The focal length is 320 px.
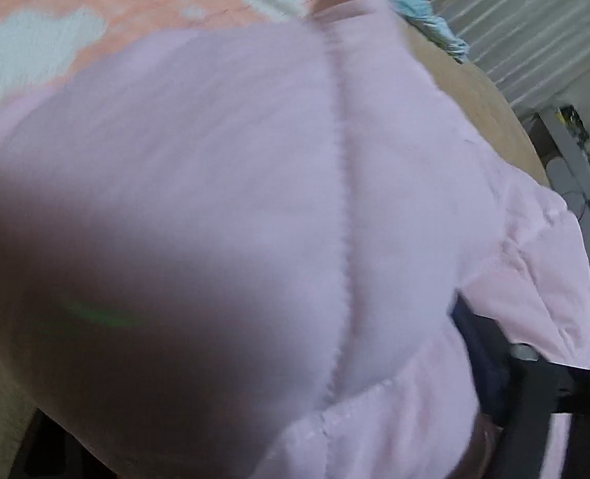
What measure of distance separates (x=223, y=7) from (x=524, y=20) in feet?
8.354

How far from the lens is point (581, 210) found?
1287 mm

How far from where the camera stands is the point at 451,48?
77.4 centimetres

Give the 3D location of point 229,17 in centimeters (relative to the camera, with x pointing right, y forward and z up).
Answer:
(-6.7, 23.4, 19.7)

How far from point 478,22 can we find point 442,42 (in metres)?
1.649

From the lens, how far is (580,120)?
1780mm

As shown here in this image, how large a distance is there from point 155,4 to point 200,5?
45 millimetres

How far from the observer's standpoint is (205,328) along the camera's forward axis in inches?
2.21

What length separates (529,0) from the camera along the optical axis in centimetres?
132.9

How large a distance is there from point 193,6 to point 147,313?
0.274 metres

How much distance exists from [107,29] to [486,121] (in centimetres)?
82.4

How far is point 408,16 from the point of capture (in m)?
0.642

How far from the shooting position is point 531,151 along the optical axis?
1.072 meters

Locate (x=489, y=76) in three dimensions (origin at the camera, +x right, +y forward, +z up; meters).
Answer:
(1.531, 1.945, 1.293)

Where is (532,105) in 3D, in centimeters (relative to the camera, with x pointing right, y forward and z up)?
(196.2, 193.1, 109.7)

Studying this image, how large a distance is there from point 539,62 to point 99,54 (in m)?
2.804

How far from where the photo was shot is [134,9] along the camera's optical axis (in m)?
0.179

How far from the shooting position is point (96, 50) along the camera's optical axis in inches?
5.92
